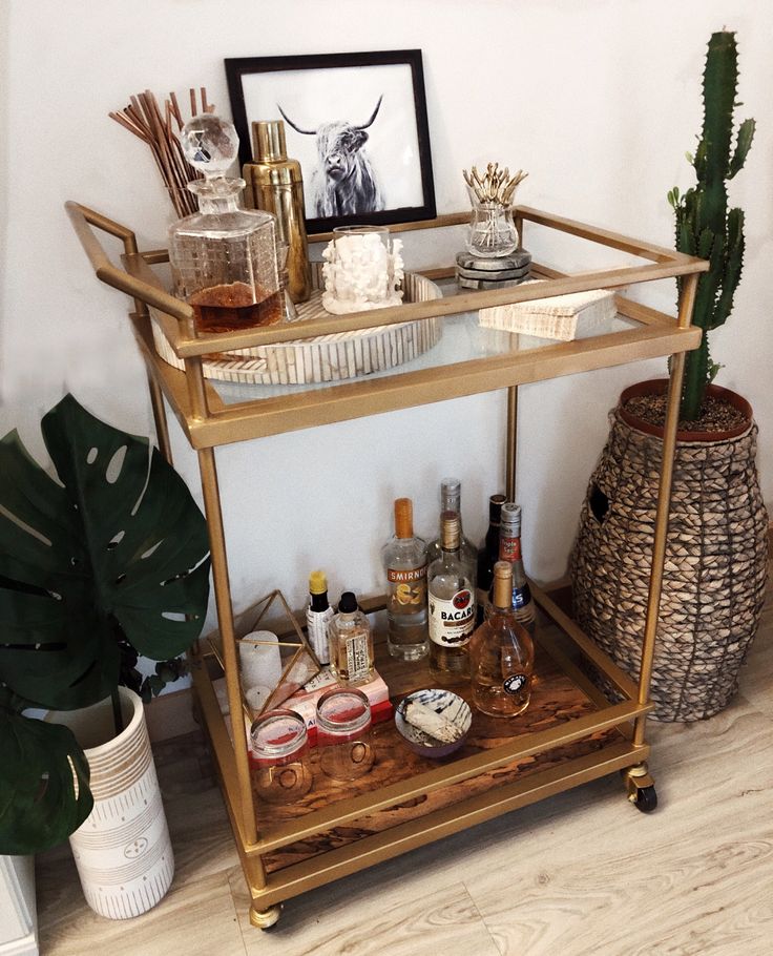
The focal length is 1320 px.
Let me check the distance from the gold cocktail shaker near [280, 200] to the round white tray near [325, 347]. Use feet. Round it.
1 foot
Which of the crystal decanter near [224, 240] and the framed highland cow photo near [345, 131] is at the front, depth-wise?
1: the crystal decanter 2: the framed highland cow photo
1
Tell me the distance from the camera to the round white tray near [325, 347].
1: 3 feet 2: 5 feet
2
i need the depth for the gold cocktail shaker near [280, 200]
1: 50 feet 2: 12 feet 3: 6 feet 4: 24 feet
3
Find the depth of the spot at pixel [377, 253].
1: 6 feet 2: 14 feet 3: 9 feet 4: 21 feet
1
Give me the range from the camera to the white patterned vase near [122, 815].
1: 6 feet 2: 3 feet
1
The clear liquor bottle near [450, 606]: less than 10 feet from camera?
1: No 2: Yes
2
